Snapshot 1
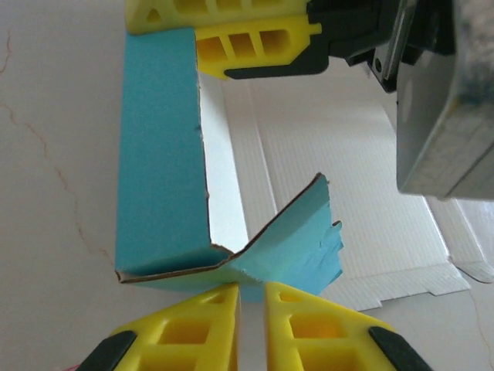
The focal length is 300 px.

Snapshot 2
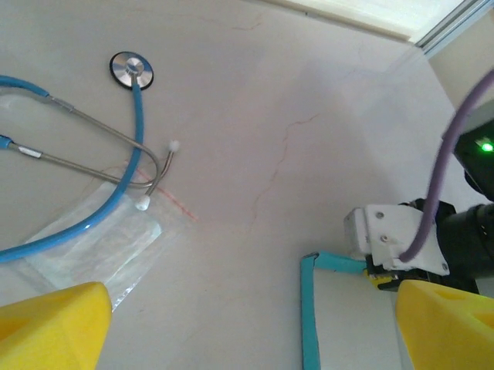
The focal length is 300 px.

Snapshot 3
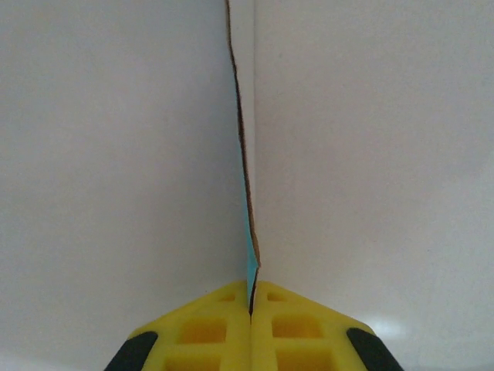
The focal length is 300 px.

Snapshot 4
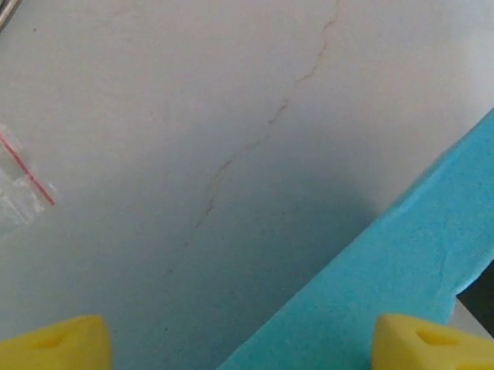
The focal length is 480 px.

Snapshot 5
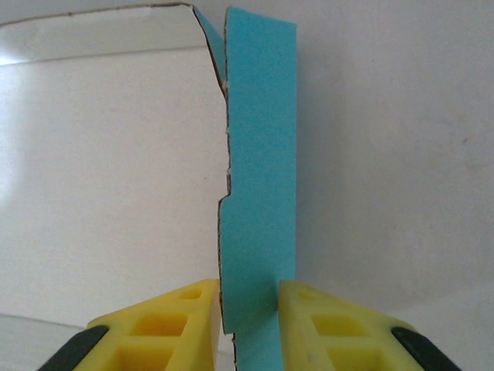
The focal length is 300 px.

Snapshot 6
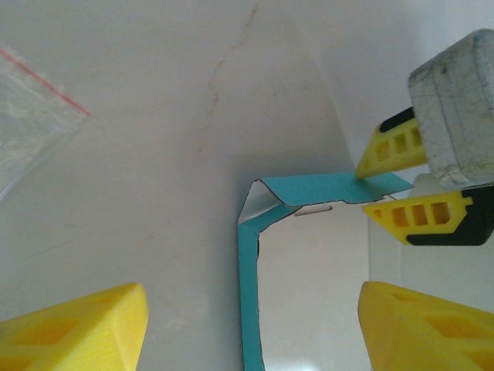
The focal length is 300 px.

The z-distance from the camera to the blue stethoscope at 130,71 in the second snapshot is 32.2 cm.
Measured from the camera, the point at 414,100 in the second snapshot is 58.9 cm away.
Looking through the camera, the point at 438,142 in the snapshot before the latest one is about 9.8 cm away.
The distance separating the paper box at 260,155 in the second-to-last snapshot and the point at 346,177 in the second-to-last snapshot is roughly 4.2 cm.
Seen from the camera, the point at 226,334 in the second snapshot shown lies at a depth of 26.5 cm.
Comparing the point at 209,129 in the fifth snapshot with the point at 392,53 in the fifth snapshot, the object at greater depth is the point at 209,129 in the fifth snapshot.
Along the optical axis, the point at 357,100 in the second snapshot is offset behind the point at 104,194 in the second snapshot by 23.5 cm.
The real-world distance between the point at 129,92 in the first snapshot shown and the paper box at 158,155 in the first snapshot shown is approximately 2.6 cm.
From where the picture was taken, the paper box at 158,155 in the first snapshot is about 8.2 cm away.
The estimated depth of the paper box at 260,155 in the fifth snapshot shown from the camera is 8.0 cm.
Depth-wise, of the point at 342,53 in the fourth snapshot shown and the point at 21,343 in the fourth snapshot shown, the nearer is the point at 21,343 in the fourth snapshot shown.
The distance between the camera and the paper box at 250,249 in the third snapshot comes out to 10.3 cm.
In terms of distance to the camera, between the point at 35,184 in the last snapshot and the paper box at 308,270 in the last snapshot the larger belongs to the paper box at 308,270 in the last snapshot.
